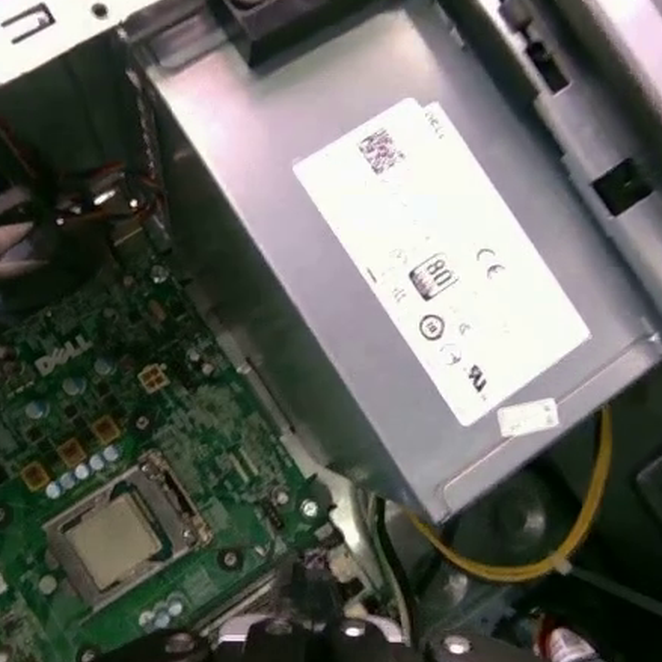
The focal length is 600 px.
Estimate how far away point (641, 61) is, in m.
0.141
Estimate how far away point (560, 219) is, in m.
0.156
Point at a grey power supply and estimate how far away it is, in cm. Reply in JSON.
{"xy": [386, 234], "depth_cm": 15.1}
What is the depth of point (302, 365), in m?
0.180
